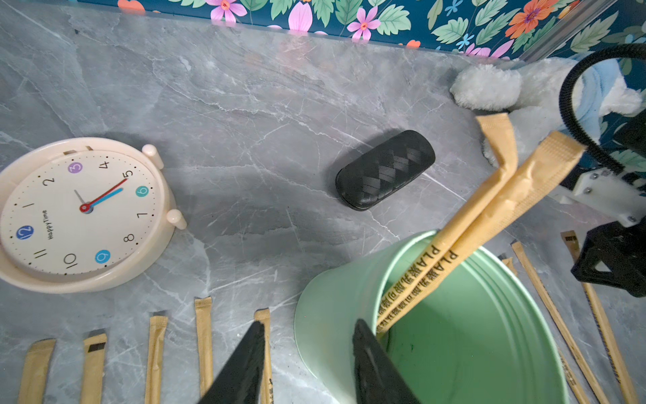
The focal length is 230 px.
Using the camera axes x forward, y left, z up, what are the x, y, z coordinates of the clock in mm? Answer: (190, 187, -12)
